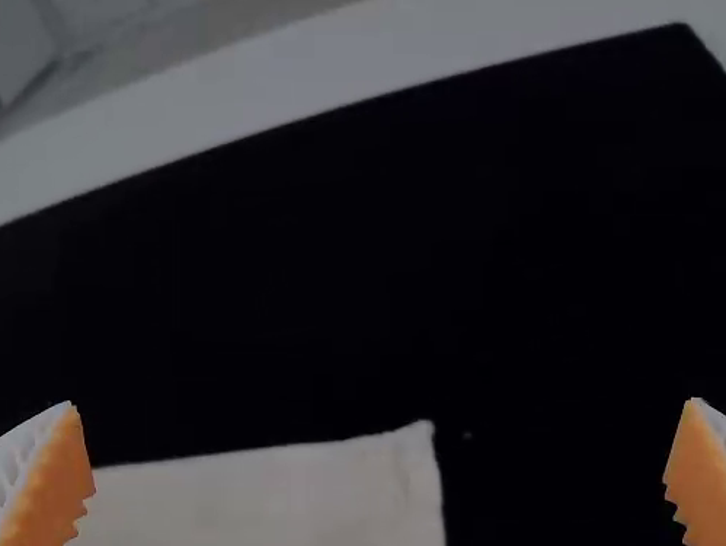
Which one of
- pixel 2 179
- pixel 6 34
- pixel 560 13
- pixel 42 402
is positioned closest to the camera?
pixel 42 402

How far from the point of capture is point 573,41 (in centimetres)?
68.0

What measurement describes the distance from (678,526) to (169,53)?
2.87 meters

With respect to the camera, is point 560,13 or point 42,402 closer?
point 42,402

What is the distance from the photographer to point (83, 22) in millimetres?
3214

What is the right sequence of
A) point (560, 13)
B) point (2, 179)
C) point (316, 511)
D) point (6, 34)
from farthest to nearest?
point (6, 34), point (2, 179), point (560, 13), point (316, 511)

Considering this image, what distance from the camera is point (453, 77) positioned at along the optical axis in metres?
0.68

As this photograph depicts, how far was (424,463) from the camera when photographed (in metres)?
0.41

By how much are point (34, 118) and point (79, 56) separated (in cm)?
50.0

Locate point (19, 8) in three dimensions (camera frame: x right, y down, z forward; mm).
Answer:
(-1554, -1214, 3136)

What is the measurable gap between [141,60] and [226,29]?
37.2cm

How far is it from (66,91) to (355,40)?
8.539ft

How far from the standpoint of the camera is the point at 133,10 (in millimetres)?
3164

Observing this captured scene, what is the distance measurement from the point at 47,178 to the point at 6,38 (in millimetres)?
2733

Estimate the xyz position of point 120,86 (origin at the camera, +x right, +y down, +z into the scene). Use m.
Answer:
(-0.916, -0.709, 2.844)

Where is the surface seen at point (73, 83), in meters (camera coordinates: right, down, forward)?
(-1.213, -0.802, 3.091)

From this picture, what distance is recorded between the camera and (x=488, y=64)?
691 mm

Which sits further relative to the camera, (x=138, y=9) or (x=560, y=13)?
(x=138, y=9)

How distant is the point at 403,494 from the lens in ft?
1.30

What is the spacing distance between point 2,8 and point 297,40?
2.82 meters

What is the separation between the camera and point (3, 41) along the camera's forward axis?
308.3 centimetres

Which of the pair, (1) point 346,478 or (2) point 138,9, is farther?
(2) point 138,9

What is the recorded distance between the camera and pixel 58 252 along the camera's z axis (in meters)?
0.70
